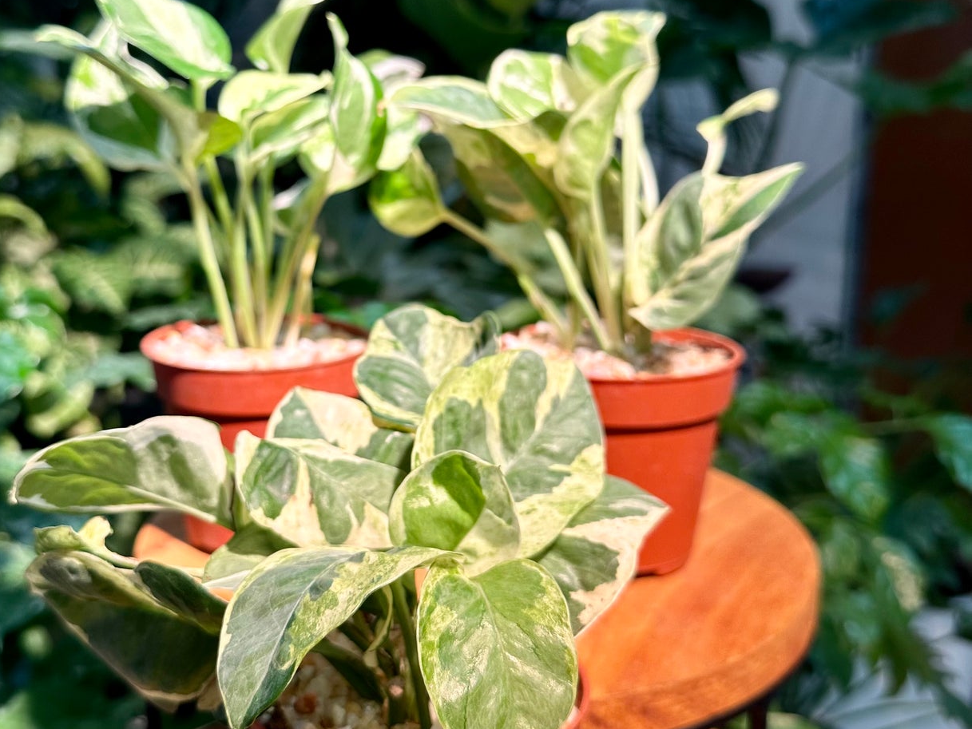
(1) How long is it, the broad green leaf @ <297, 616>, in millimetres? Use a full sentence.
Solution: Lengthwise, the broad green leaf @ <297, 616> comes in at around 73 mm.
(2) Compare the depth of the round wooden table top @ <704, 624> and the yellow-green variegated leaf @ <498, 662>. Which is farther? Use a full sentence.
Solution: Depth comparison of the round wooden table top @ <704, 624> and the yellow-green variegated leaf @ <498, 662>: the farther is the round wooden table top.
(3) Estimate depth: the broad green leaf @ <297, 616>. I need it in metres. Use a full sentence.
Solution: Measured from the camera, the broad green leaf @ <297, 616> is 0.443 m away.
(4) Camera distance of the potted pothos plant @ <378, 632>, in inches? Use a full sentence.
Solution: The estimated depth of the potted pothos plant @ <378, 632> from the camera is 20.3 in.
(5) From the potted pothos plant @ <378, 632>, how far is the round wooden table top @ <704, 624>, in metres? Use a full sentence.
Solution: As the crow flies, the potted pothos plant @ <378, 632> to the round wooden table top @ <704, 624> is 0.207 m.
